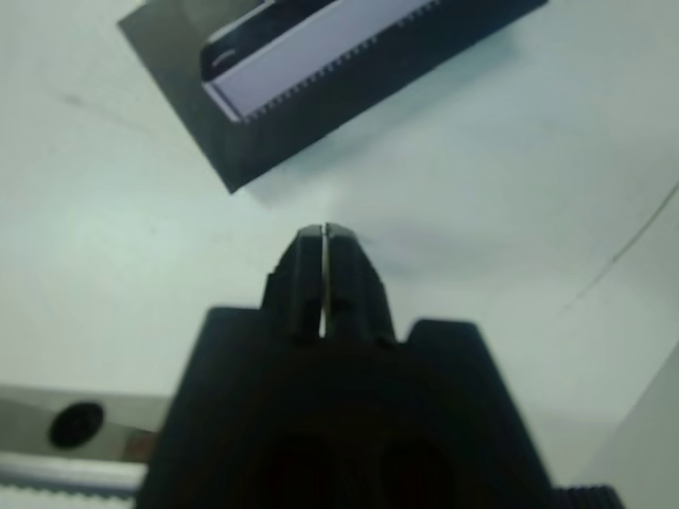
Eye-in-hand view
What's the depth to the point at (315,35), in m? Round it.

0.09 metres

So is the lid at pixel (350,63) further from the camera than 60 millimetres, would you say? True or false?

True

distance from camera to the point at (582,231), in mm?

142 millimetres

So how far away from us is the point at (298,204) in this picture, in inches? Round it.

5 inches

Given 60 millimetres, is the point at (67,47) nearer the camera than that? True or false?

False

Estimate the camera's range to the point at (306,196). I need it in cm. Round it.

13 centimetres

